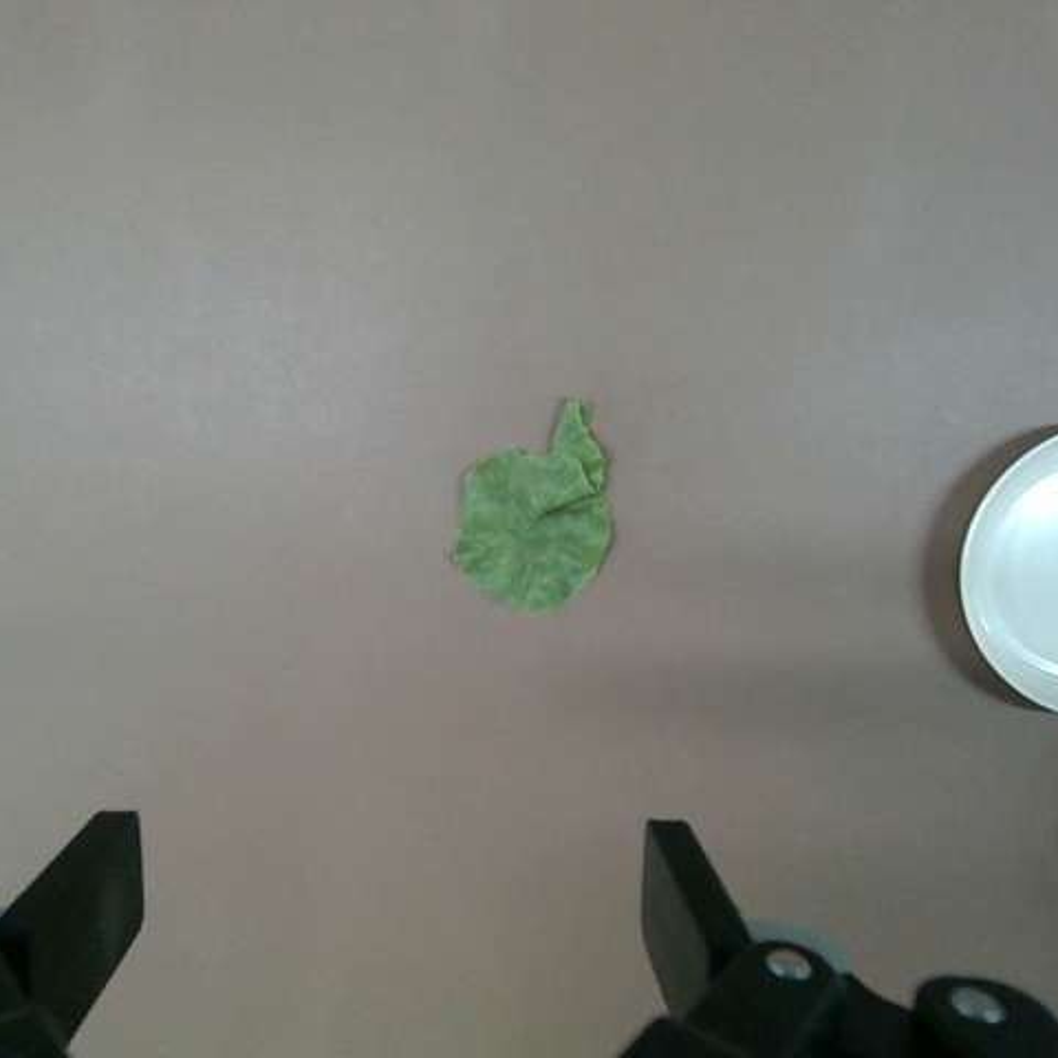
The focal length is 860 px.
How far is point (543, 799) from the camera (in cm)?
61.8
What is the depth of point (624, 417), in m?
0.587
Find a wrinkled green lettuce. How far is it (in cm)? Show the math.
Location: (536, 519)
Edge pixels: (463, 505), (607, 505)
Size in pixels = 607 - 463 = 144 px
Physical size ≈ 9.9 cm
Distance from the camera = focal length * physical size / size in pixels = 860 * 9.9 / 144 = 59.1 cm
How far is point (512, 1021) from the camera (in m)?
0.636
